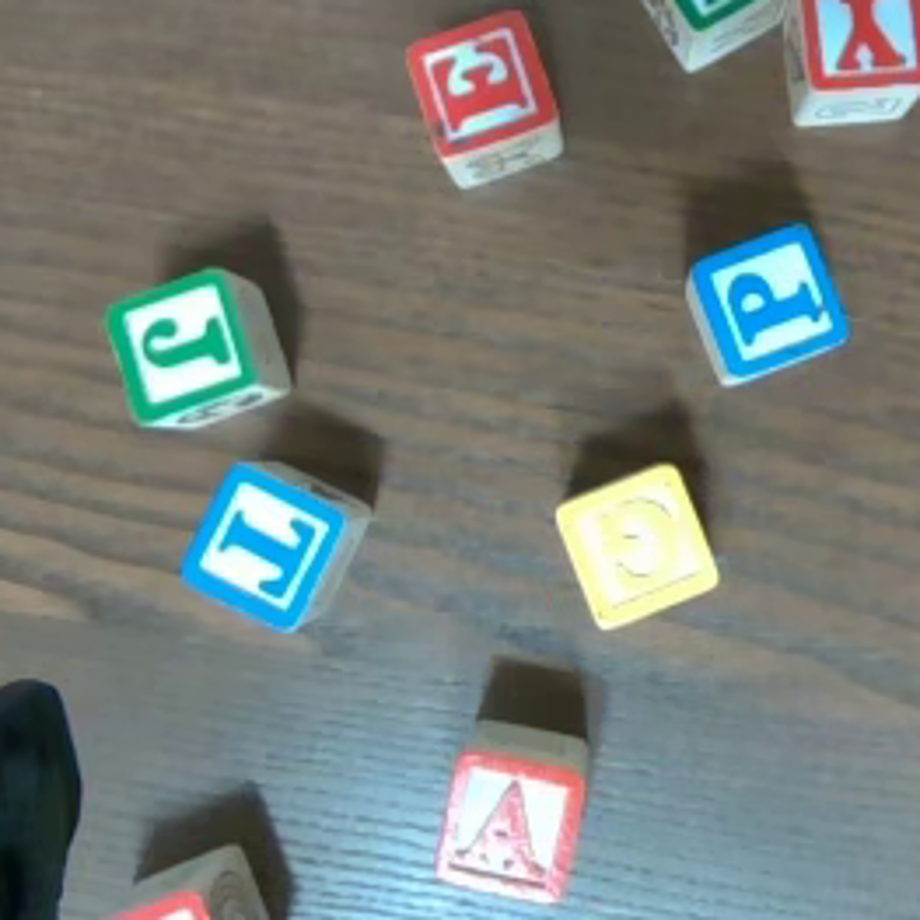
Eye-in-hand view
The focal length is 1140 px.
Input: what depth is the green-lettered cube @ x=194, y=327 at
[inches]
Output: 10.5 in.
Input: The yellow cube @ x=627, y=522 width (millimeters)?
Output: Best guess: 30 mm.
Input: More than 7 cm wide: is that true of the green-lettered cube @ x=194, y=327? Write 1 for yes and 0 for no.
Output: 0
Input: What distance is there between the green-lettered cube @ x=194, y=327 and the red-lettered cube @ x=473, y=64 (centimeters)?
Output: 9.1 cm
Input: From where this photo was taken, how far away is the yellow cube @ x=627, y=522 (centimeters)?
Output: I'd estimate 26.2 cm.
